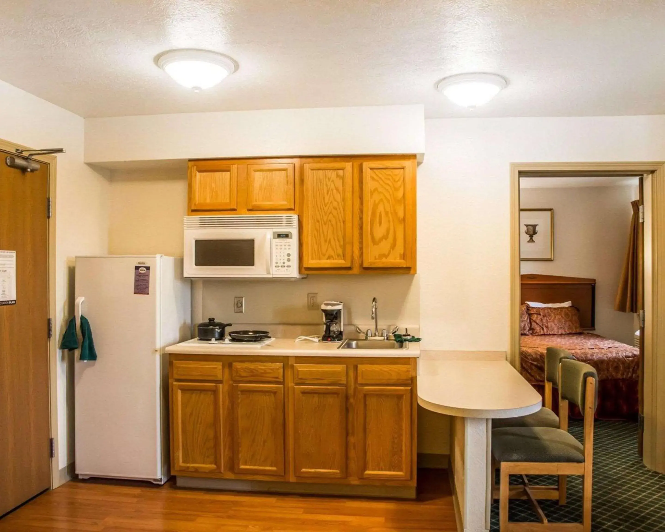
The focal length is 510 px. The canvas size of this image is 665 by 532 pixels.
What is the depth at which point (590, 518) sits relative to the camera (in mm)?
2496

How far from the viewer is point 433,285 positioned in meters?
3.54

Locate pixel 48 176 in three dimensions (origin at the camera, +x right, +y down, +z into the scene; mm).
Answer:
(-1757, -551, 3139)

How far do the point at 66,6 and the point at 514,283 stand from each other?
116 inches

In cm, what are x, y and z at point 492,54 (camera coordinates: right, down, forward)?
(77, -102, 245)

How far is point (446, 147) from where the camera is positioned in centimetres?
354

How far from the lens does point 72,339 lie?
3.16m

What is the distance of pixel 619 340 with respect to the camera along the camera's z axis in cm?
619

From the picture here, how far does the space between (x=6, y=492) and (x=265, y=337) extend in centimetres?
166

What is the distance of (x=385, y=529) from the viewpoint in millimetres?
2682

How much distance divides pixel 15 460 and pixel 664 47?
399 cm

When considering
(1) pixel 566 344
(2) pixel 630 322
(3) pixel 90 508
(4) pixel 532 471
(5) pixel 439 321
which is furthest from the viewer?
(2) pixel 630 322

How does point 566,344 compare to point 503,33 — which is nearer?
point 503,33

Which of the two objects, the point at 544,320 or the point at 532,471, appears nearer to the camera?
the point at 532,471

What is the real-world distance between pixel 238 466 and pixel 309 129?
2.16 m

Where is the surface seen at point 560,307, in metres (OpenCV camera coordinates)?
(2.72, 0.49, 6.05)

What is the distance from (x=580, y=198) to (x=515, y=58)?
4.40 metres

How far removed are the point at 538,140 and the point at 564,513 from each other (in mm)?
2332

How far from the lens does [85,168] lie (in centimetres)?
353

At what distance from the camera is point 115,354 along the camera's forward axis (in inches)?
127

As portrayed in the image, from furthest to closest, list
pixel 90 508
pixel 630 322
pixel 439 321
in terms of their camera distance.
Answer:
pixel 630 322
pixel 439 321
pixel 90 508

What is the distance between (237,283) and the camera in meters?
3.66

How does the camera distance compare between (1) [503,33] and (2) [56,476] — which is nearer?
(1) [503,33]
